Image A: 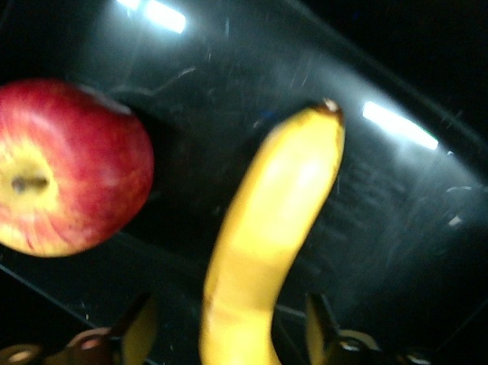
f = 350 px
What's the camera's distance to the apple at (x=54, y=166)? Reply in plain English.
Maybe 12.3cm.
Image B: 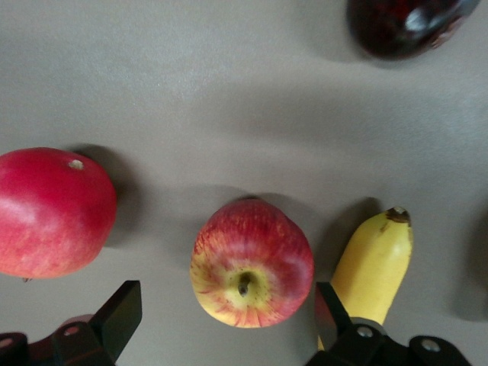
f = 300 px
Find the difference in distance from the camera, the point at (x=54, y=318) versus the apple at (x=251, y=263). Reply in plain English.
Something like 10.0cm.
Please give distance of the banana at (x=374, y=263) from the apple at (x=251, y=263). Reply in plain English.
Somewhere around 8.3cm.
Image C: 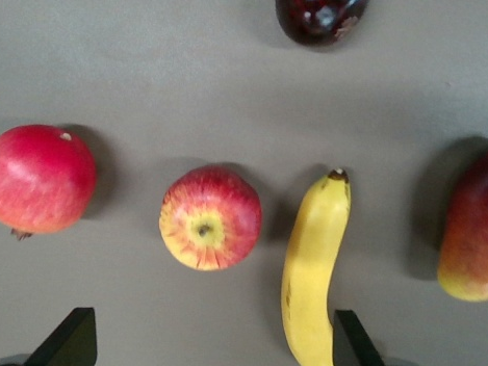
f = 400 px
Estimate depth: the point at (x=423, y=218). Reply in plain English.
32.7cm from the camera.
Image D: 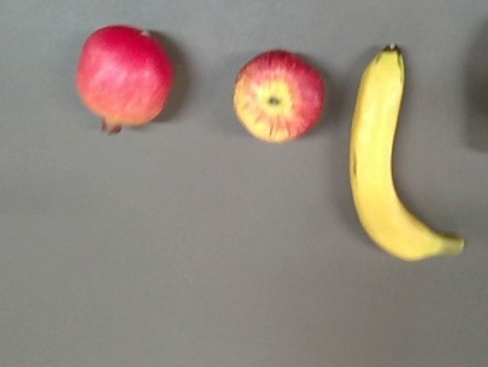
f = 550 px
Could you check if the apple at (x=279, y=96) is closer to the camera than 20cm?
no
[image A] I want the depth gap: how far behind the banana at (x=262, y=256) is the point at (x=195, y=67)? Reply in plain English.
2.5cm behind.
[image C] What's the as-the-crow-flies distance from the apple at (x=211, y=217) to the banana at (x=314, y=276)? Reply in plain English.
Approximately 9.5cm.
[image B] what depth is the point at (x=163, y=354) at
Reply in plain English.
Estimated at 26.1cm.
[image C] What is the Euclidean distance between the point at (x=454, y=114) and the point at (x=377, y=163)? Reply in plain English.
~6.7cm
